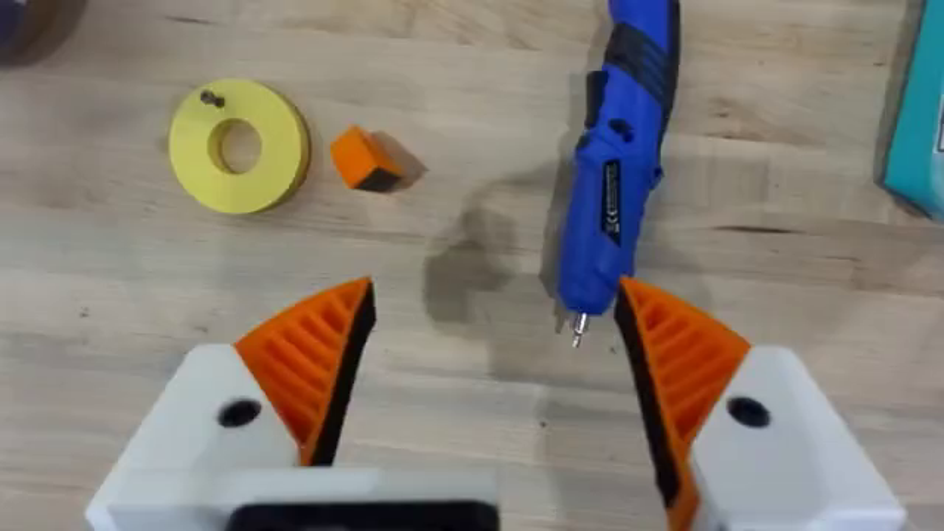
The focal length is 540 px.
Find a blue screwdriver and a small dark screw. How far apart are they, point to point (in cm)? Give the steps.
Blue screwdriver: pixel (627, 148), depth: about 32.7 cm
Small dark screw: pixel (217, 101), depth: about 35.4 cm
Difference across the image: about 26.4 cm
Depth difference = 35.4 - 32.7 = 2.7 cm
Distance = sqrt(difference across the image^2 + depth difference^2) = sqrt(26.4^2 + 2.7^2) = 26.5 cm
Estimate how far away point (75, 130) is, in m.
0.376
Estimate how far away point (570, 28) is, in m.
0.362
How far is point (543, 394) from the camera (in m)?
0.384
